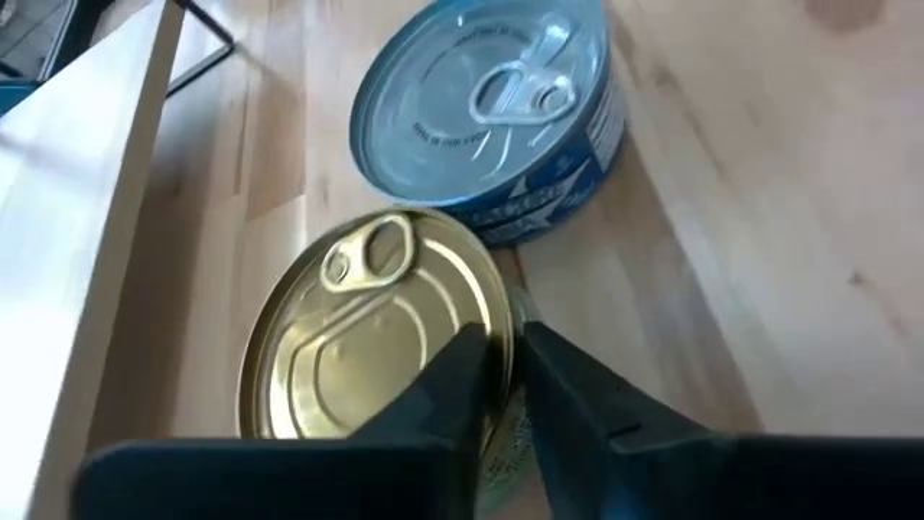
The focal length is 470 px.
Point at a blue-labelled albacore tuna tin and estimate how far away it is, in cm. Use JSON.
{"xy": [488, 120], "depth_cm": 11.8}
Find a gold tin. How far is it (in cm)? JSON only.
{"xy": [377, 295], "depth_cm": 11.9}
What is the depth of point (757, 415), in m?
0.099
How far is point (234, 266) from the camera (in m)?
0.193
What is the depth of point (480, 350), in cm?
8.8
